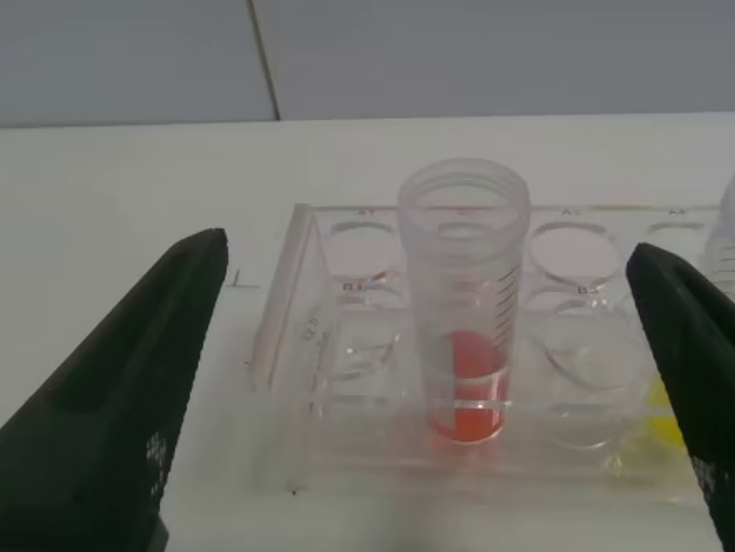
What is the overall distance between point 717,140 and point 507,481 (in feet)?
0.853

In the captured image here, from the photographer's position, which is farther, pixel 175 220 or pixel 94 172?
pixel 94 172

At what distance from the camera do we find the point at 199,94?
0.374 m

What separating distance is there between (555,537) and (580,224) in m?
0.164

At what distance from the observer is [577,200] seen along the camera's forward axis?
0.988ft

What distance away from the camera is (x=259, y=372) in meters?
0.240

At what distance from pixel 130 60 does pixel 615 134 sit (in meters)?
0.320

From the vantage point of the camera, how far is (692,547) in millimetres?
177

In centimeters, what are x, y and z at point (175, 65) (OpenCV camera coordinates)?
(-12.7, -13.9, 36.1)

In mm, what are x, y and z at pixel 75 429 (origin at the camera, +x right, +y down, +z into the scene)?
(-39, 21, 73)

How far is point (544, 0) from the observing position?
12.07 inches

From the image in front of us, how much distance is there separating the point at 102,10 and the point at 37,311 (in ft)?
0.633

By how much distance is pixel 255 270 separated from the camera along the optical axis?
0.935ft

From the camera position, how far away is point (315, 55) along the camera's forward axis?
1.134 ft

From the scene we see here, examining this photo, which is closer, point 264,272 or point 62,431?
point 62,431

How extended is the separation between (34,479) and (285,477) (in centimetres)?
15.1

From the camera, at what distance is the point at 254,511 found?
20.0 centimetres

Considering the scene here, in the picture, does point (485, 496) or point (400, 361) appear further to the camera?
point (400, 361)

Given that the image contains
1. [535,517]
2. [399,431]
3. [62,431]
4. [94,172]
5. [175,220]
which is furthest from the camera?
[94,172]

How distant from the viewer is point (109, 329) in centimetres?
8.9

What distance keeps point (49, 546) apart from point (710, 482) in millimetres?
96

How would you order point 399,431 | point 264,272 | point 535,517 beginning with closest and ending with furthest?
1. point 535,517
2. point 399,431
3. point 264,272

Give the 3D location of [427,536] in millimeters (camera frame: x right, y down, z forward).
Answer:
(21, 91, 188)
